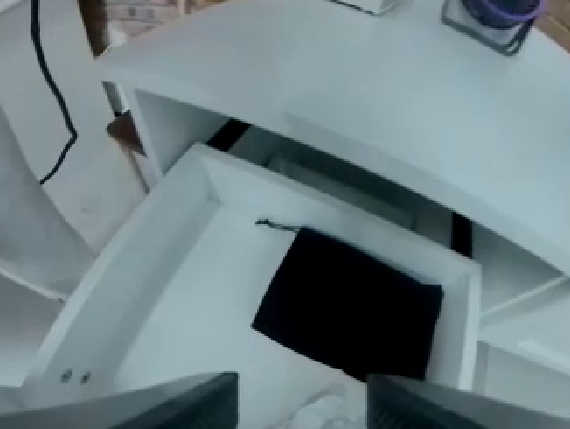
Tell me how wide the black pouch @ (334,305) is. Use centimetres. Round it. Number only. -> 12
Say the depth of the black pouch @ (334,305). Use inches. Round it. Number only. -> 11
